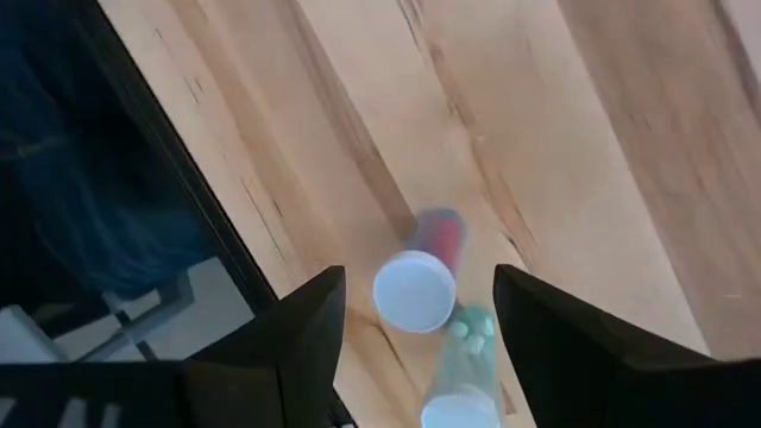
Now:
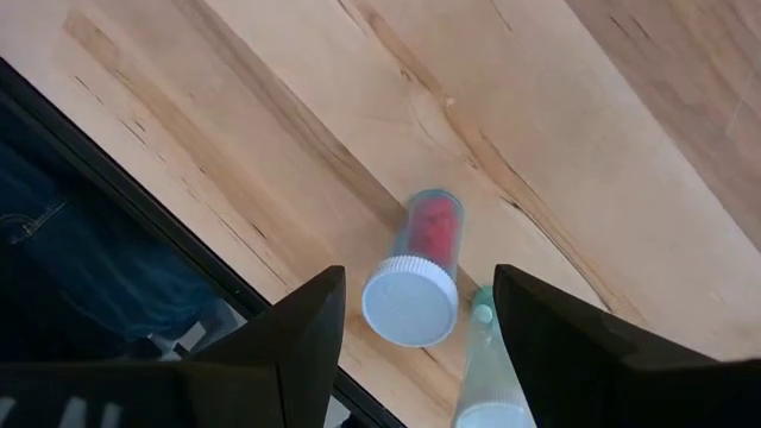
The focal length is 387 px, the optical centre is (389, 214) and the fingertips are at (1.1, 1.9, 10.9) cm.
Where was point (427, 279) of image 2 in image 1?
[435, 273]
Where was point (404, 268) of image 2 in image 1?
[417, 260]
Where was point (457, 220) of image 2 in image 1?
[460, 239]
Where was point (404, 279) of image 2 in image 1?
[415, 270]
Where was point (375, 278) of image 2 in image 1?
[388, 265]
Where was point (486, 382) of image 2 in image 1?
[453, 377]
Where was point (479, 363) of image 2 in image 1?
[450, 365]
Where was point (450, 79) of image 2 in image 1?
[485, 120]
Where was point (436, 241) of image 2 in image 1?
[441, 250]
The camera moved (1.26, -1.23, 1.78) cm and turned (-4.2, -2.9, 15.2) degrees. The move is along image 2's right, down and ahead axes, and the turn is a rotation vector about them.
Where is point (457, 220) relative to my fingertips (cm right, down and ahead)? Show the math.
In image 1: (460, 239)
Lens distortion: small
Corrected for the turn = (460, 239) rotated by (4.2, 2.9, -15.2) degrees = (481, 189)
Shift in y = 189 - 220 = -31 px
Pixels from centre = 189 - 214 = -25 px
Depth = (focal length × move down - pixels from centre × move ahead) / shift = (387 × (-1.23) - (-25) × 1.78) / (-31) = (-476.01 - (-44.5)) / (-31) = -431.51 / (-31) = 13.9 cm
Right of the camera = (x - centre x) × depth / focal length = (457 - 389) × 13.9 / 387 = 2.4 cm
Down from the camera = (y - centre y) × depth / focal length = (220 - 214) × 13.9 / 387 = 0.2 cm
Offset = (right, down, depth) - fingertips = (2.4, 0.2, 13.9) - (1.1, 1.9, 10.9) = (1.3, -1.7, 3.0) cm
Would the fingertips close on that exact spot? no
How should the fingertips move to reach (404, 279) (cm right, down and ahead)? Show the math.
In image 1: (415, 270)
Lens distortion: small
Corrected for the turn = (415, 270) rotated by (4.2, 2.9, -15.2) degrees = (444, 231)
Shift in y = 231 - 279 = -48 px
Pixels from centre = 231 - 214 = 17 px
Depth = (focal length × move down - pixels from centre × move ahead) / shift = (387 × (-1.23) - 17 × 1.78) / (-48) = (-476.01 - 30.26) / (-48) = -506.27 / (-48) = 10.5 cm
Right of the camera = (x - centre x) × depth / focal length = (404 - 389) × 10.5 / 387 = 0.4 cm
Down from the camera = (y - centre y) × depth / focal length = (279 - 214) × 10.5 / 387 = 1.8 cm
Offset = (right, down, depth) - fingertips = (0.4, 1.8, 10.5) - (1.1, 1.9, 10.9) = (-0.7, -0.1, -0.4) cm
Would the fingertips close on that exact spot? yes
